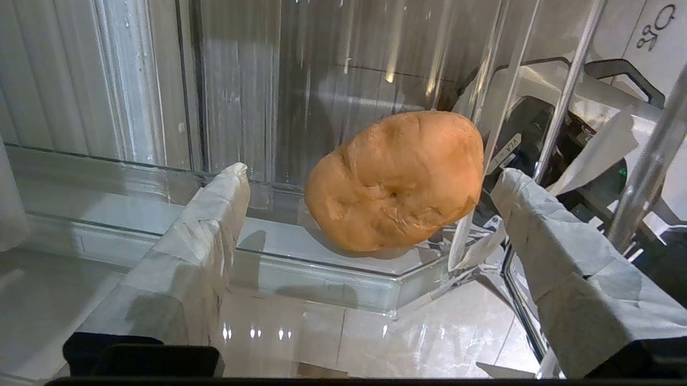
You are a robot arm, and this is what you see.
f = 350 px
1. Quick one: the spot at pixel 150,326 or the spot at pixel 438,220, which is farther out from the camera? Return JSON.
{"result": "spot at pixel 438,220"}
2. Looking at this photo, what's the depth of the spot at pixel 623,358, in centimetres? Return JSON.
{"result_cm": 7.0}
3. How much distance separates the camera from the spot at pixel 383,194, in centimetres? Return JSON.
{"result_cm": 15.7}
4. Please estimate how far the spot at pixel 139,289 lies from the spot at pixel 383,194. Give it in centimetres. Return JSON.
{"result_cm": 10.4}
5. Compute the depth of the spot at pixel 455,185 in camera coordinates. Give it in centimetres. Return JSON.
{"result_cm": 14.8}
